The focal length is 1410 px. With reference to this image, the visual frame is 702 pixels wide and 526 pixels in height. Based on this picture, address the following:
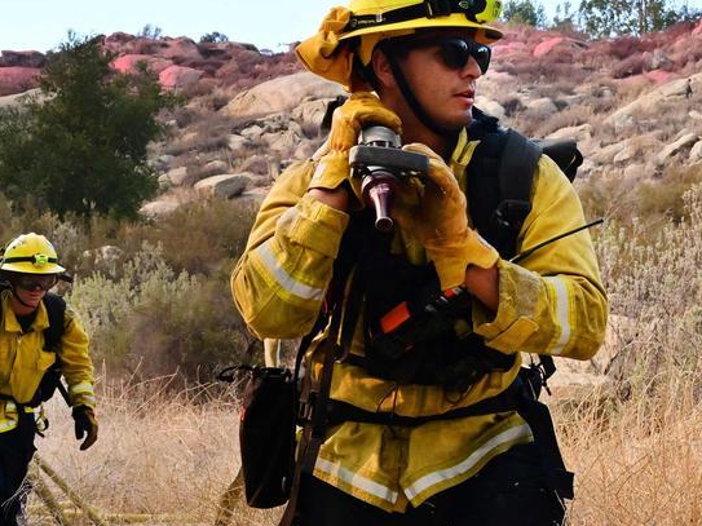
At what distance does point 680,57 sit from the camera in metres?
38.9

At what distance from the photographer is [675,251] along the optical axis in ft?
31.1

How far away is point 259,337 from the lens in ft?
10.3

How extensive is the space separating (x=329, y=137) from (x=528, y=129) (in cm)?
3061

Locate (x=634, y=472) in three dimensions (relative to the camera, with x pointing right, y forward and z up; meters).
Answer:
(0.86, 4.33, -0.64)

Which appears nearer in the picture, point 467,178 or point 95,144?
point 467,178

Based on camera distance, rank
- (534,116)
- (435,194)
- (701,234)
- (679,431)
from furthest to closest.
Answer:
(534,116)
(701,234)
(679,431)
(435,194)

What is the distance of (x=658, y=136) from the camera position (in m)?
28.4

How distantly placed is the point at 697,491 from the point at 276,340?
147 centimetres

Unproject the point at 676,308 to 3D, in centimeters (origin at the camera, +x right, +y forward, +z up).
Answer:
(189, 821, -26)

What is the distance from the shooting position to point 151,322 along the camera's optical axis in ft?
46.1

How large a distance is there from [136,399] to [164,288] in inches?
168

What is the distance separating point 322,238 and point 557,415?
3276 millimetres

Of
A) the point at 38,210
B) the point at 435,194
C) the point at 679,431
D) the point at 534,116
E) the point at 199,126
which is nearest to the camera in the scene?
the point at 435,194

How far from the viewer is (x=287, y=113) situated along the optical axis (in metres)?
43.7

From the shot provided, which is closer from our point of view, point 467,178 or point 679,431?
point 467,178

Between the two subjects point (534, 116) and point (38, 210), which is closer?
point (38, 210)

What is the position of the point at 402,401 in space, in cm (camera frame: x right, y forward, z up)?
(11, 294, -29)

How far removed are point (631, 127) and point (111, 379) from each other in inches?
782

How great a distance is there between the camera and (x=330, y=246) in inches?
110

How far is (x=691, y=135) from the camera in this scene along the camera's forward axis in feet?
86.7

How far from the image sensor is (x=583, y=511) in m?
4.42

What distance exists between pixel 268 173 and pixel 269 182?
2872mm
